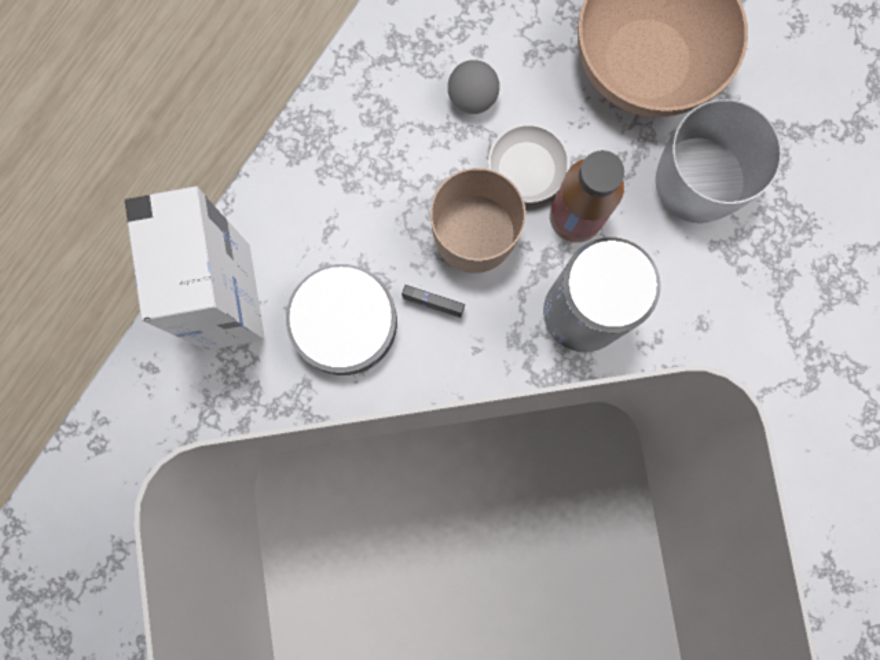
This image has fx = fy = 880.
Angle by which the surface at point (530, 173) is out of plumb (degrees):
90
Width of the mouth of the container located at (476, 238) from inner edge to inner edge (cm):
6.9
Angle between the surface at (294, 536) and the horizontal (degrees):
0
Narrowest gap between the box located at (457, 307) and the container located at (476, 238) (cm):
2.7
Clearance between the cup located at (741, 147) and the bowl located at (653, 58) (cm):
0.6
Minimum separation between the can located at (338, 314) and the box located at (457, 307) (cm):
0.8
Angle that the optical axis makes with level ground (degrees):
82
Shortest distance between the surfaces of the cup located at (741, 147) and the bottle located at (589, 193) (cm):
4.3
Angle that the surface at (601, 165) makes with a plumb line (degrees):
90
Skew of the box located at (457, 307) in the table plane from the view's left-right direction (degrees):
18
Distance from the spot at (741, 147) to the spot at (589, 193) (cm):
17.6
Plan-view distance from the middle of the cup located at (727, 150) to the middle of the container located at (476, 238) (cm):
19.0
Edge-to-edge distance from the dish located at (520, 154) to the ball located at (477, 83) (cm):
2.3
